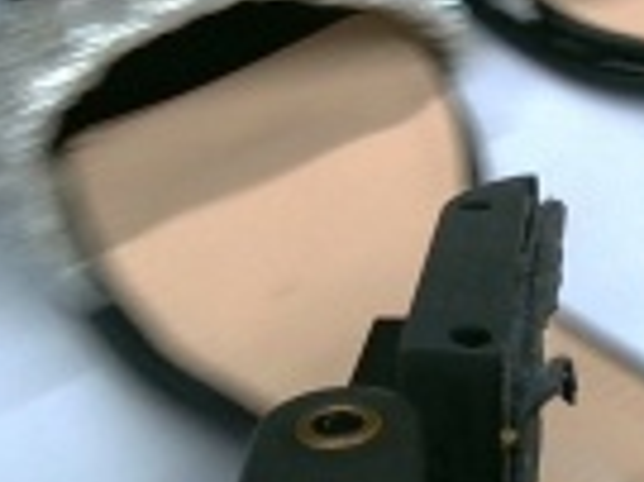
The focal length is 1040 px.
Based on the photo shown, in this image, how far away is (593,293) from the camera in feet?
0.683

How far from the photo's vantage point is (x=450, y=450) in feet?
0.255

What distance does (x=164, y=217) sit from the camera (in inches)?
7.52

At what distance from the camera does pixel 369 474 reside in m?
0.069

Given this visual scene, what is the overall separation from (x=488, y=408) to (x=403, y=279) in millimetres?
107

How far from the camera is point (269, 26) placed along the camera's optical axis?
0.218 metres

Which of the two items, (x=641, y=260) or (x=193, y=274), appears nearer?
(x=193, y=274)

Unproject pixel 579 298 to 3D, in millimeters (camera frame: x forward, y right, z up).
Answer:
(207, 53, -12)

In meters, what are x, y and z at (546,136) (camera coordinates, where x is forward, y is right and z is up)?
(0.235, 0.052, 0.024)

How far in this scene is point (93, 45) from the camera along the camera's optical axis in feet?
0.582

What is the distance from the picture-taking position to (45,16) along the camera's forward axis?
0.596ft

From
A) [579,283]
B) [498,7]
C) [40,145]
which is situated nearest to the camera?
[40,145]

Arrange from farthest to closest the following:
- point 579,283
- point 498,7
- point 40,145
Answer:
point 498,7
point 579,283
point 40,145

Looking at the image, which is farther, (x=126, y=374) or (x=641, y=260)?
(x=641, y=260)

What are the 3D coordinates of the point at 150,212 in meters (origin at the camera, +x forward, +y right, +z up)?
(0.192, -0.028, 0.005)

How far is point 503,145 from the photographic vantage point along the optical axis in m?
0.232

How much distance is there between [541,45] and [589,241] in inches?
2.12

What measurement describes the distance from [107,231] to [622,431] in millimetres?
93

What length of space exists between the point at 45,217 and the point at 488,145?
9.5 centimetres

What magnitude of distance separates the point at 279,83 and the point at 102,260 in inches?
2.00

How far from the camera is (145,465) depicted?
0.596 ft

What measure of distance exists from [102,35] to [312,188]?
0.145ft
